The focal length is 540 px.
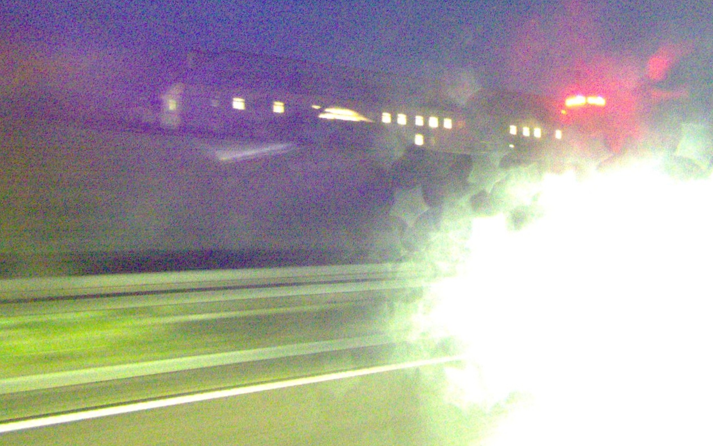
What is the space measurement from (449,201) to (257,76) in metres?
3.23

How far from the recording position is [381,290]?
757 cm

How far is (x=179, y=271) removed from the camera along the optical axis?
6416 millimetres

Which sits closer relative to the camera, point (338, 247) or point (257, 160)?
point (257, 160)

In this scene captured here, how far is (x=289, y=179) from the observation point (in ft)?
22.6

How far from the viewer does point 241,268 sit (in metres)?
6.67

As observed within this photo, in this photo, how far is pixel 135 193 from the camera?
616 cm

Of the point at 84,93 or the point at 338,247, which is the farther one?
the point at 338,247

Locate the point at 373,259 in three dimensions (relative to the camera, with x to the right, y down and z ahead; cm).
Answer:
(21, 40, 625)

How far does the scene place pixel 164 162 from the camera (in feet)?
20.5

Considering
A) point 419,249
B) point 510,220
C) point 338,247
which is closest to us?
point 338,247

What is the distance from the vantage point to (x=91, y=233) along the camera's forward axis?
19.7ft

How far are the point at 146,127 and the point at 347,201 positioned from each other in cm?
255

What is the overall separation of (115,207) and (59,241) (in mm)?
606

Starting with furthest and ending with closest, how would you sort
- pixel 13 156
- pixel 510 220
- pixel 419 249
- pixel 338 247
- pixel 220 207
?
pixel 510 220
pixel 419 249
pixel 338 247
pixel 220 207
pixel 13 156

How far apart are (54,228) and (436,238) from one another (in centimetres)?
472

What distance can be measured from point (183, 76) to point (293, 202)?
79.4 meters

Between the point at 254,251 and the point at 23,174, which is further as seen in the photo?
the point at 254,251

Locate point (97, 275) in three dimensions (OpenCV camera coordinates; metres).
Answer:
(-2.43, 0.46, 5.38)

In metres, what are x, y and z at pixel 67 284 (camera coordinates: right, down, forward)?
(-2.49, 0.51, 4.97)

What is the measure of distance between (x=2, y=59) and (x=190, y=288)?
2898 millimetres

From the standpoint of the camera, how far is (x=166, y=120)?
6260 mm

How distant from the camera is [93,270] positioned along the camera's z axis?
6.00 metres
